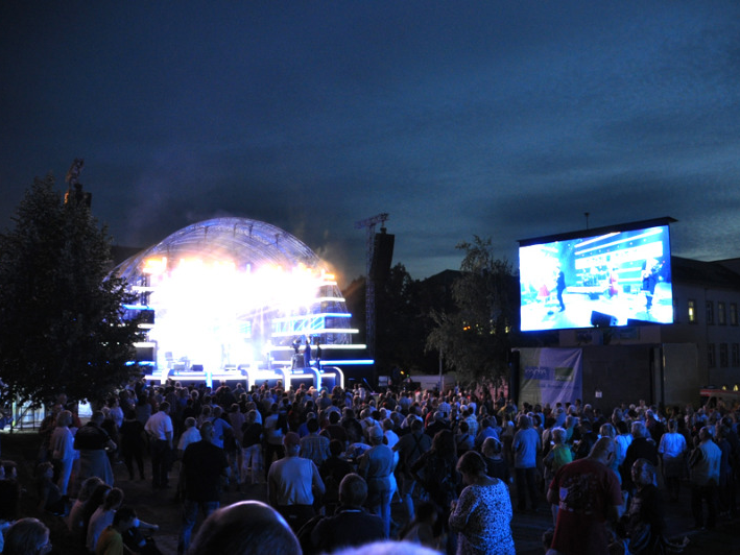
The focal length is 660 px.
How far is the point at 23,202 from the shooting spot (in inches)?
654

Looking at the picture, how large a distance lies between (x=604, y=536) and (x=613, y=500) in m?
0.31

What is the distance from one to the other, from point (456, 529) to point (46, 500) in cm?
590

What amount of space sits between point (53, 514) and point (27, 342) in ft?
29.0

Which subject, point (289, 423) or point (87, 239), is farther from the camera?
point (87, 239)

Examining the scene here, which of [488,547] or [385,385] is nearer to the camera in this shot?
[488,547]

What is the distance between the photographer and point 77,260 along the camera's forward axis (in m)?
16.6

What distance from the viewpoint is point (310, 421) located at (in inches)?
372

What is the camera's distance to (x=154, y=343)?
3290 centimetres

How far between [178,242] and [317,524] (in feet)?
120

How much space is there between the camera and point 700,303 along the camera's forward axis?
1494 inches

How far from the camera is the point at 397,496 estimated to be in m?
12.2

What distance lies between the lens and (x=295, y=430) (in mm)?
12828

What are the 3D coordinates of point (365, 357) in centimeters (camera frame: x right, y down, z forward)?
(-25, 486, 4024)

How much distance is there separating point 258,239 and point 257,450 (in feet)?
97.0

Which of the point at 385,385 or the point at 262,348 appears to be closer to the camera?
the point at 385,385

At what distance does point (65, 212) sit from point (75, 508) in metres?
11.7

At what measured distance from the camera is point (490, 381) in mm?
35943

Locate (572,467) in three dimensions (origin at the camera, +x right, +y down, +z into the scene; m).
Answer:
(1.70, 1.60, 5.51)

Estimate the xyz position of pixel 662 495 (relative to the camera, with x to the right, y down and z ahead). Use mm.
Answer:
(6029, 4490, 13488)

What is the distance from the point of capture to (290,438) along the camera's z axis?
700 centimetres

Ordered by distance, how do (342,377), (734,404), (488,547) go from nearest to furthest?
(488,547)
(734,404)
(342,377)

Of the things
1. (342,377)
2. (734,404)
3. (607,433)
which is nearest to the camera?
(607,433)
